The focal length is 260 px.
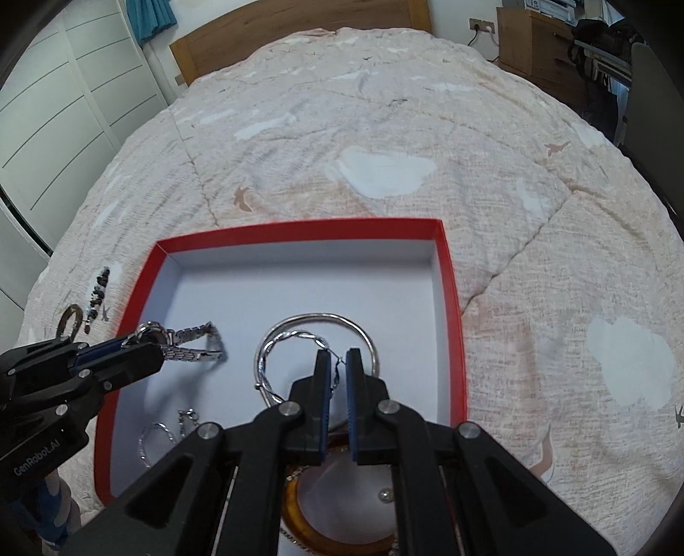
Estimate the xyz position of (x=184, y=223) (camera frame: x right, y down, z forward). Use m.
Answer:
(-0.163, -0.070, 0.238)

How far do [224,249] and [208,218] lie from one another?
3.59 inches

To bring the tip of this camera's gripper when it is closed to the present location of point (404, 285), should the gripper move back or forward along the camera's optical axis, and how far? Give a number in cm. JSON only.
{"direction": "forward", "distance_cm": 2.6}

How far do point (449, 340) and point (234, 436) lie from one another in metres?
0.096

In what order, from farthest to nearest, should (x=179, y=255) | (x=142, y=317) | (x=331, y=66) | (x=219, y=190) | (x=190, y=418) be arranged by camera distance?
(x=331, y=66)
(x=219, y=190)
(x=179, y=255)
(x=142, y=317)
(x=190, y=418)

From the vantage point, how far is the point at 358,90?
39.3 centimetres

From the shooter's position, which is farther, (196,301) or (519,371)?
(196,301)

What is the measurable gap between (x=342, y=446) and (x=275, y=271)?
11.8 cm

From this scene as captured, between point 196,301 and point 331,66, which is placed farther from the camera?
point 331,66

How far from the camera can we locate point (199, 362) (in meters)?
0.153

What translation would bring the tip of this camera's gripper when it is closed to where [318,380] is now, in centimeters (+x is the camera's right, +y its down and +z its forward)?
(-0.8, -0.3, -3.7)

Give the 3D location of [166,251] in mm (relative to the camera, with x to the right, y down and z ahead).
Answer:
(-136, -30, 175)

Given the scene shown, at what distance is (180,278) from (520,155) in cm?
34.5

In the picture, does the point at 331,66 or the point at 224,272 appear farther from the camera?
the point at 331,66

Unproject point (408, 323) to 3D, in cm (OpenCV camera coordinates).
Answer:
(3.9, 2.0, 14.3)

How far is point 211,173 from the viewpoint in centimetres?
29.8

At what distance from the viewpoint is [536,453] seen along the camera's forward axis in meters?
0.082

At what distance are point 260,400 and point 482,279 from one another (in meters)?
0.149

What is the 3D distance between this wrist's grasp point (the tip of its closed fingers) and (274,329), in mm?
49

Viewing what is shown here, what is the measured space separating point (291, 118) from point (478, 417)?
0.441 metres

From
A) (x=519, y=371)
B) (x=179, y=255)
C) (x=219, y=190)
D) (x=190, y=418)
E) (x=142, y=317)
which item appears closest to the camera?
(x=519, y=371)

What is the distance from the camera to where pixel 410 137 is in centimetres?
24.5

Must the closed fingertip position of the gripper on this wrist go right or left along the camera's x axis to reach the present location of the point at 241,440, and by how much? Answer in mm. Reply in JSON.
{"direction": "left", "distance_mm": 30}

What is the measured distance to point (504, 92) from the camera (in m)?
0.296

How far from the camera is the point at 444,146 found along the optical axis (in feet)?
0.732

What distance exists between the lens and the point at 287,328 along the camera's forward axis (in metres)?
0.154

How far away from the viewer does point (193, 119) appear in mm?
564
